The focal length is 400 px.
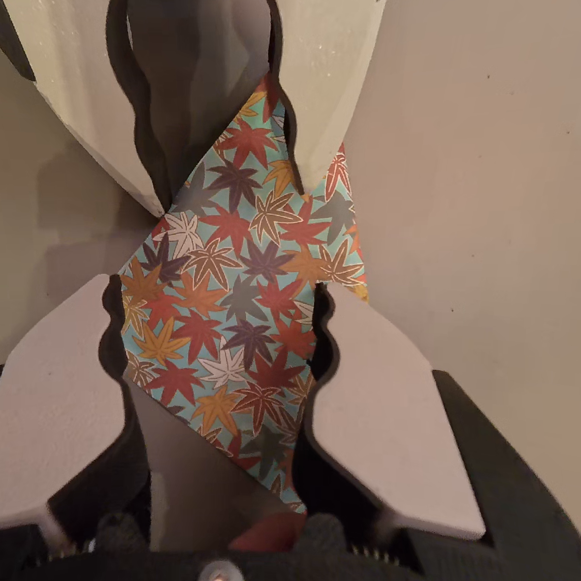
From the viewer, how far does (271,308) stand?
5.72 inches

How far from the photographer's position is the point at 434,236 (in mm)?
163

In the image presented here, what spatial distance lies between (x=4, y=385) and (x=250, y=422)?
0.275ft

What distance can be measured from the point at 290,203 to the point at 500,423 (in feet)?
0.359

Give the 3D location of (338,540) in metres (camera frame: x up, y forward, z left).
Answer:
(-0.036, 0.057, -0.006)

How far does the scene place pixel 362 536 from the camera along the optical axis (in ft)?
0.222

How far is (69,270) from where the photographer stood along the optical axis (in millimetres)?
133

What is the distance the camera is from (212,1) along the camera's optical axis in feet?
0.530

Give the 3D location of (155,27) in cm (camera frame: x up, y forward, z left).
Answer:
(10.3, 15.5, 5.4)

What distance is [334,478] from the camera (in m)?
0.068

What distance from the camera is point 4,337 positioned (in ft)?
0.408

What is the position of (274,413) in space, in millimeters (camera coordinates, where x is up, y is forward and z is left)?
(-44, 139, 7)

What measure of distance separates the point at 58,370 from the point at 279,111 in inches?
4.39

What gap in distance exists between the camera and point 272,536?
0.130 metres

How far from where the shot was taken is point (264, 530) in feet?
0.429
